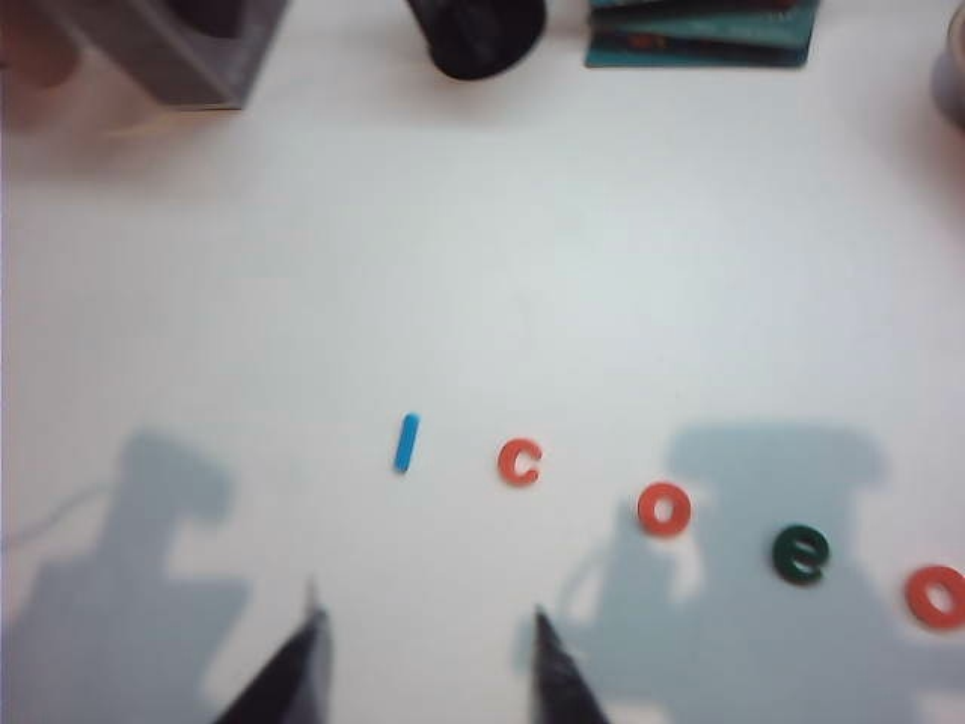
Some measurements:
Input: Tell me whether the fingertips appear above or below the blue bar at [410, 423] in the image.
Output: Below.
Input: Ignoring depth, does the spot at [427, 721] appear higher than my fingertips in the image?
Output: No.
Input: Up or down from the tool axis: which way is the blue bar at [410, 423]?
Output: Down.
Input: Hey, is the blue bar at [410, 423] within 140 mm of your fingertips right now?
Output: No.
